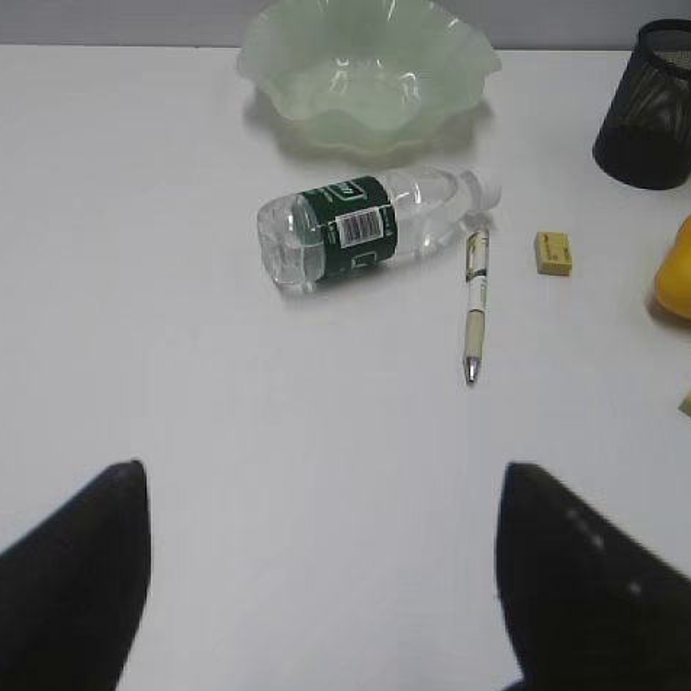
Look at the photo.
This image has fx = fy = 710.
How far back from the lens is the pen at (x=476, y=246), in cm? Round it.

50

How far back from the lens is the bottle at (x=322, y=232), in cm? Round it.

44

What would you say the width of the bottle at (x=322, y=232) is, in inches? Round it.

2

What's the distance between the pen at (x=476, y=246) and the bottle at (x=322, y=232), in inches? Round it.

5

